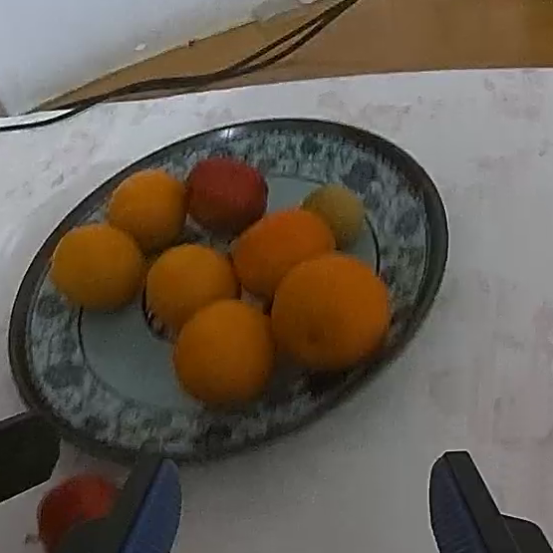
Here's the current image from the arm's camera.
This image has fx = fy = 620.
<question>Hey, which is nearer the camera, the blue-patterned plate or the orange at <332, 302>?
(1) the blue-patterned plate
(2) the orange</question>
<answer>(2) the orange</answer>
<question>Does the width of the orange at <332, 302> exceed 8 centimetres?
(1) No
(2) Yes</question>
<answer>(1) No</answer>
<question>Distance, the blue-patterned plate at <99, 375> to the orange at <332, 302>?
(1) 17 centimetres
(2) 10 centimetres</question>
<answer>(2) 10 centimetres</answer>
